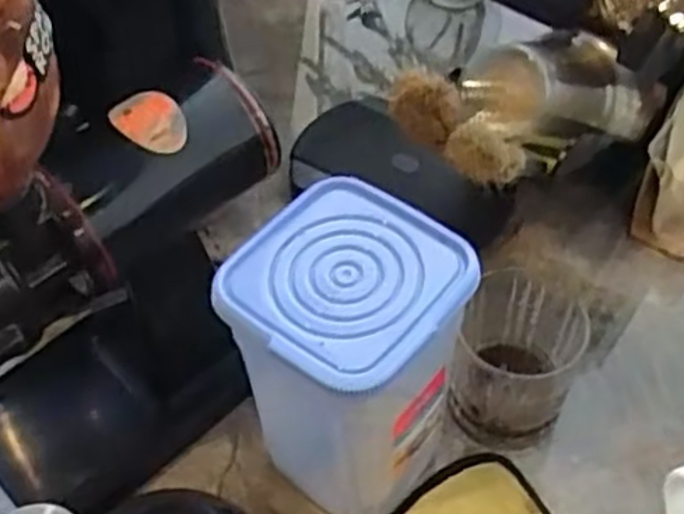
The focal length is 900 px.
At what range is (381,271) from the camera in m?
0.437

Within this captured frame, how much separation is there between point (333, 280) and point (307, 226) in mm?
35

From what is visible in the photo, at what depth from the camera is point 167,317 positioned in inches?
25.81

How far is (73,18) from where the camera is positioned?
0.626 metres

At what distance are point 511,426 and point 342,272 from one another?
196 mm

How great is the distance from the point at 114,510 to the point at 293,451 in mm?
121

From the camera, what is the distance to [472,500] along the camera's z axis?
56.0 centimetres

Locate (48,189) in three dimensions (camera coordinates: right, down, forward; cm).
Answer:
(-14.6, -3.4, 45.5)

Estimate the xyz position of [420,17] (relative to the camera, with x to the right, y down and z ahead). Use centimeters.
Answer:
(7.9, -24.0, 89.6)

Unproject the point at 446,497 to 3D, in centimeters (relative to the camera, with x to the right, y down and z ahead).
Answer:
(6.6, 15.0, 56.0)

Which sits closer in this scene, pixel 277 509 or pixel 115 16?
pixel 277 509

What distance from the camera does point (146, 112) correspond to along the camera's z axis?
18.69 inches

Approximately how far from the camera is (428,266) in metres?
0.438

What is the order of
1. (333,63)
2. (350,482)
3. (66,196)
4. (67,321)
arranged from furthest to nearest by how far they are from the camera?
(333,63) → (67,321) → (350,482) → (66,196)

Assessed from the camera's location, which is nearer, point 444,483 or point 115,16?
point 444,483

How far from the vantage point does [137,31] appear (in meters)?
0.699

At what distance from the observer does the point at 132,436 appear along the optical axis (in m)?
0.588

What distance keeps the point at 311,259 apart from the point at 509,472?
22.6 cm

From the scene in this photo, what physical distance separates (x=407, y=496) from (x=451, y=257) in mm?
199

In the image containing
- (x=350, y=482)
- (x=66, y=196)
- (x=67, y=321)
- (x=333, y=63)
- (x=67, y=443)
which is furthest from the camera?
(x=333, y=63)

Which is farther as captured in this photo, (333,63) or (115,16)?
(333,63)

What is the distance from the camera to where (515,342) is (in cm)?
60.7

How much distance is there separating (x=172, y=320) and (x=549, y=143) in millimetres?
294
